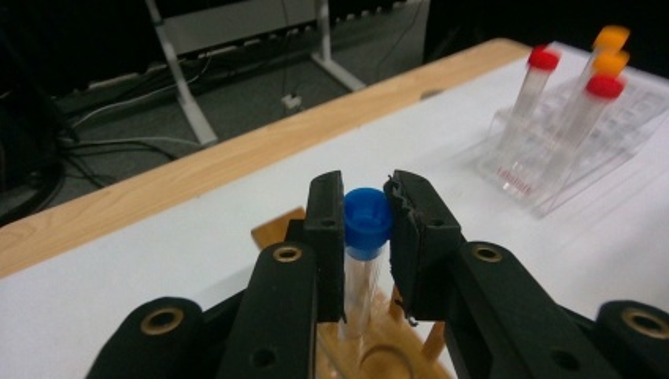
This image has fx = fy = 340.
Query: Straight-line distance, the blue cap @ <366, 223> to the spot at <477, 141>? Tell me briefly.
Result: I'd say 343mm.
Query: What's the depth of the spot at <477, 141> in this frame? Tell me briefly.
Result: Approximately 391mm.
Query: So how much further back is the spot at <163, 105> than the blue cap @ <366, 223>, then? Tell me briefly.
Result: Depth difference is 1564mm.
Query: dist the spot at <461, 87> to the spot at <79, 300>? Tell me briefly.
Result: 489mm
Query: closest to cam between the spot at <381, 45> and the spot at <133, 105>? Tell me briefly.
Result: The spot at <133, 105> is nearer the lens.
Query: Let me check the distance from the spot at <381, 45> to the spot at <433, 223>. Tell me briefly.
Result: Somewhere around 2162mm.
